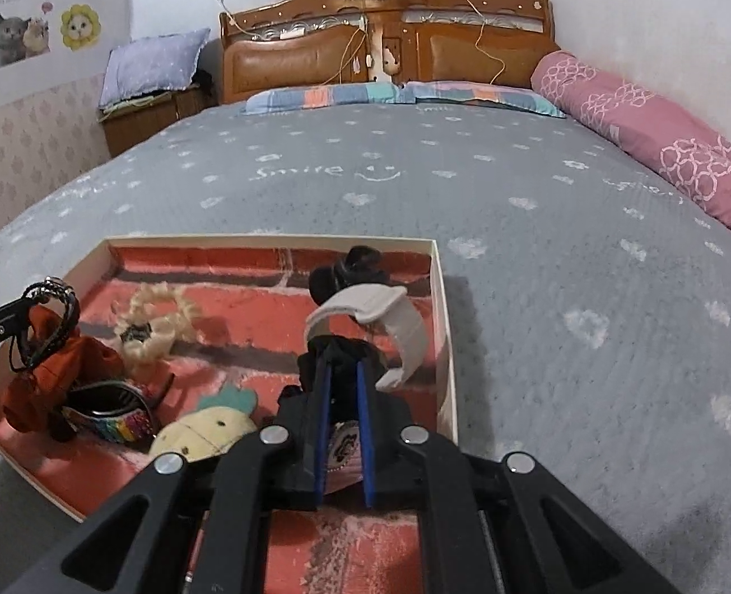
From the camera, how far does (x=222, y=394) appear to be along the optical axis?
0.159 metres

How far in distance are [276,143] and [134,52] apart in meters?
1.570

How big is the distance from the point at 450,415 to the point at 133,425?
0.530 feet

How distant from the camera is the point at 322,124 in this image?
849 mm

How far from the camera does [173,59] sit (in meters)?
1.257

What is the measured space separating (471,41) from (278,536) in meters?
1.838

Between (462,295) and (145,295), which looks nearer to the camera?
(145,295)

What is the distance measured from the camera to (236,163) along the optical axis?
0.591 m

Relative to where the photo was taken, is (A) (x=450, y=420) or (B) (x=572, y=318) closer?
(A) (x=450, y=420)

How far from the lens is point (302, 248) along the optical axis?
0.272 meters

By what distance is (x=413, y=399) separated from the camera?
18.3cm

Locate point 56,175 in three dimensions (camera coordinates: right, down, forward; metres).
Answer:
(-1.567, -0.600, 1.146)

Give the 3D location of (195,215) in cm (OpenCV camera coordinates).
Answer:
(-21.8, -10.4, 39.9)

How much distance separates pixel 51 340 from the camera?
5.42 inches

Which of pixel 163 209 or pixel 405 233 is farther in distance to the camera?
pixel 163 209

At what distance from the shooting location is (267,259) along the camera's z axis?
0.279 meters

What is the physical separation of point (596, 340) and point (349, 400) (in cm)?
19.1

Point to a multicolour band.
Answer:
(117, 415)
